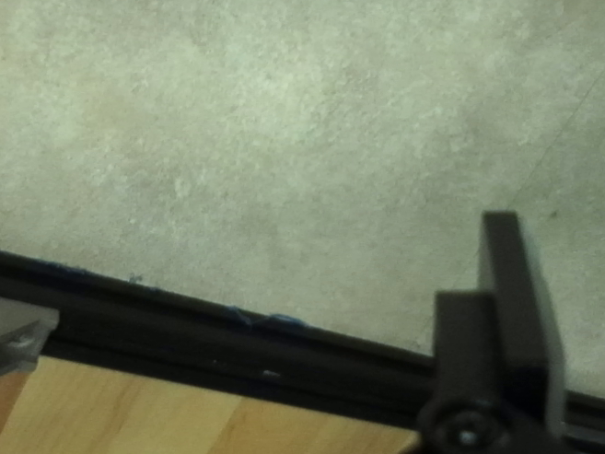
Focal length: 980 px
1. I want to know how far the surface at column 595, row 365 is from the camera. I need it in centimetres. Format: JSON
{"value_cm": 37.5}
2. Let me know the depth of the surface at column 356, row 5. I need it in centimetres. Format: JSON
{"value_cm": 26.6}
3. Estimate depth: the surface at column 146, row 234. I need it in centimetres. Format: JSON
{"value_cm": 29.8}
